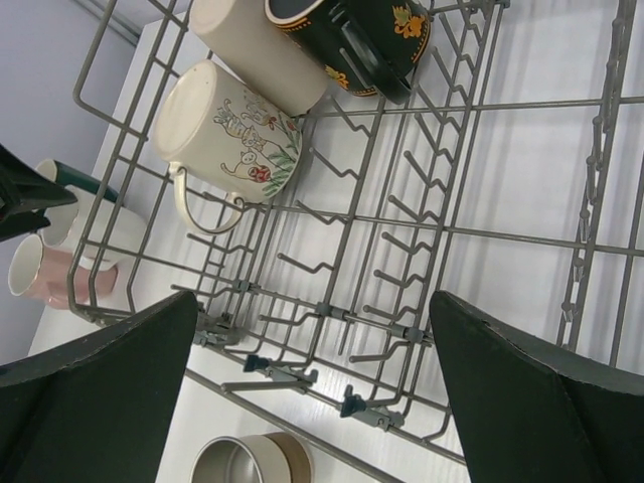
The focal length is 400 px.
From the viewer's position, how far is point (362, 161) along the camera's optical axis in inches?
15.24

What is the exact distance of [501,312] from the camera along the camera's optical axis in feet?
0.967

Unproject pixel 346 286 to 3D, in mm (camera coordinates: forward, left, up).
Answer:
(377, -24, -40)

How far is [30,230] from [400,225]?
1.422ft

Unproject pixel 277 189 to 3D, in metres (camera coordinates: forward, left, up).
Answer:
(0.407, 0.046, 0.057)

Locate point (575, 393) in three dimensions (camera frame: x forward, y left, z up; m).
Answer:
(0.066, -0.043, -0.025)

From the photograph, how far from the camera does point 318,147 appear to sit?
43.9cm

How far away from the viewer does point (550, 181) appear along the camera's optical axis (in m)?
0.302

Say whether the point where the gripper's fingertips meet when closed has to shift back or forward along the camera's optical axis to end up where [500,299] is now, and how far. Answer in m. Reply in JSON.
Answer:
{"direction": "forward", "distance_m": 0.149}

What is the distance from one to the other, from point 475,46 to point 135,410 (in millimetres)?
399

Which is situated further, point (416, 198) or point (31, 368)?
point (416, 198)

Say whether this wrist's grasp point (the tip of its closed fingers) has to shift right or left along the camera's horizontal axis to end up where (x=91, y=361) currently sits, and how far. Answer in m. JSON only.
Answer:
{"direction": "left", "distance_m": 0.044}

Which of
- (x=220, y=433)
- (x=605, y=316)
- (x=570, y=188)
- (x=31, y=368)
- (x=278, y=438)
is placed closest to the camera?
(x=31, y=368)

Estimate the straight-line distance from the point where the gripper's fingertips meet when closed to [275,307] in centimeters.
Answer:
27.0

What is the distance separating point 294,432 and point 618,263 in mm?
238

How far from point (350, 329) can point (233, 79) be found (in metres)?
0.248

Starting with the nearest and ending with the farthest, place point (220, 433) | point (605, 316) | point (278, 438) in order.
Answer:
1. point (605, 316)
2. point (278, 438)
3. point (220, 433)

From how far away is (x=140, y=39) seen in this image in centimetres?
76.8

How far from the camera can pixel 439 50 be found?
39.2 centimetres

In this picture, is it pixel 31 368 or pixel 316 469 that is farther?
pixel 316 469

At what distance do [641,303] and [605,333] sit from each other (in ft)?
0.096

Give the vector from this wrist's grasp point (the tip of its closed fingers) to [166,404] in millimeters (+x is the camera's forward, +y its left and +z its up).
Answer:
(-30, 44, -28)

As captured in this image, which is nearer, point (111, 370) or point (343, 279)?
point (111, 370)

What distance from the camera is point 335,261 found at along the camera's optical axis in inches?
14.43

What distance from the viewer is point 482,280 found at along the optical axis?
30.8cm

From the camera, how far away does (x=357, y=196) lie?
38.0cm

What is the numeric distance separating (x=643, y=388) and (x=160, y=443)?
4.65 inches
